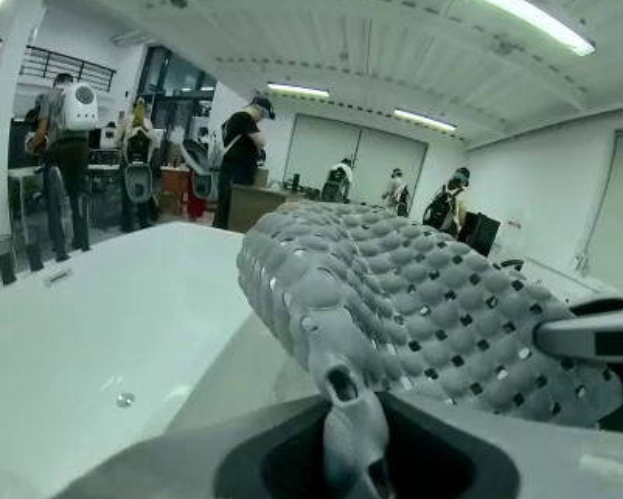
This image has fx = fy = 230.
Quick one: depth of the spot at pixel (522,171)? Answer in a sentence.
Relative to the camera, the spot at pixel (522,171) sits at a depth of 267 cm.
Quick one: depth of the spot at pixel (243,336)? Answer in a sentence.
Relative to the camera, the spot at pixel (243,336) sits at a depth of 52 cm.
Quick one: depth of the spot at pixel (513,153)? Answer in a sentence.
Relative to the camera, the spot at pixel (513,153) sits at a depth of 295 cm.
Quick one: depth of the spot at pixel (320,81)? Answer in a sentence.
Relative to the camera, the spot at pixel (320,81) sits at a depth of 366 cm.
